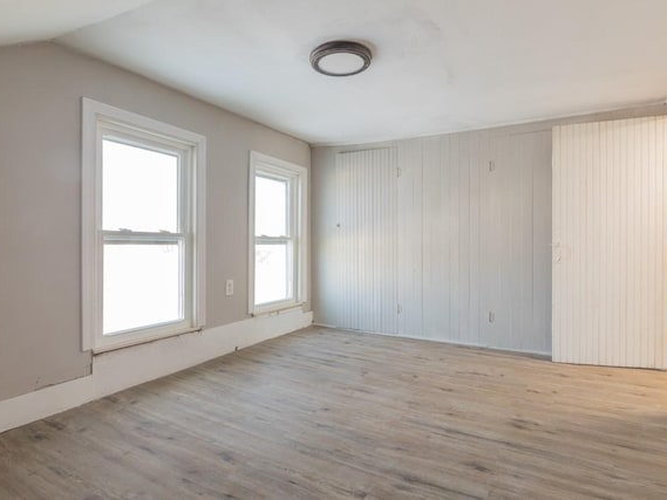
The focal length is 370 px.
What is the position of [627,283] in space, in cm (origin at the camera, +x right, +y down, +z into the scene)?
(255, 30, 330)

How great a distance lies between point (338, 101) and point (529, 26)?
1.58 metres

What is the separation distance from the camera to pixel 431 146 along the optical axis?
4.21 m

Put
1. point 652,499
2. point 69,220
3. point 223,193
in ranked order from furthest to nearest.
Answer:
point 223,193
point 69,220
point 652,499

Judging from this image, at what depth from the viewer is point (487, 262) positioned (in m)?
3.97

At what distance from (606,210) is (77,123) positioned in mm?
4204

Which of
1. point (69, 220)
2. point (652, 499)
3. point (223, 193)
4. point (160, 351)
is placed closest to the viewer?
point (652, 499)

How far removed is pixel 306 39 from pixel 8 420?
110 inches

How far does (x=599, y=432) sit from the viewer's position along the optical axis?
213cm

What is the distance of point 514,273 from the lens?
386cm

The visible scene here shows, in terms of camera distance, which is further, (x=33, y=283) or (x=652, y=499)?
(x=33, y=283)

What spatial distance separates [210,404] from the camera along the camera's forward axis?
96.6 inches

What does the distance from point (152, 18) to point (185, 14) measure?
196mm

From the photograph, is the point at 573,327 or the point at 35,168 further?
the point at 573,327

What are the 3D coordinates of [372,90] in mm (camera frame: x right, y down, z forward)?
(313, -1293, 3039)

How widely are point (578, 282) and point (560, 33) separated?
2.17 metres

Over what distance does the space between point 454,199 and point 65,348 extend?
3689mm

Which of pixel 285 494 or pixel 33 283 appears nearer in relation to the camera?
pixel 285 494

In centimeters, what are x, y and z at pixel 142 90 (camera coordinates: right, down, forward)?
(-145, -121, 281)

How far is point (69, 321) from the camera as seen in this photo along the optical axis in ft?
7.79

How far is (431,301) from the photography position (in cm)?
423

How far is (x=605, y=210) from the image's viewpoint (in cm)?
334

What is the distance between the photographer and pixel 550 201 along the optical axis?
368 cm
